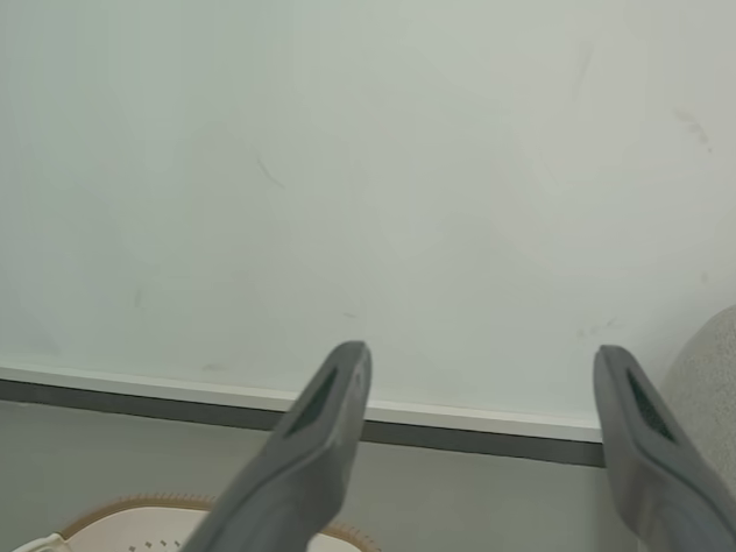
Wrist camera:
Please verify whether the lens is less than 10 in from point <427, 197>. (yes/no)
No
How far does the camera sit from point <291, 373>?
Depth: 76.3 cm.
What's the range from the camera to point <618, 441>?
7.8 cm.
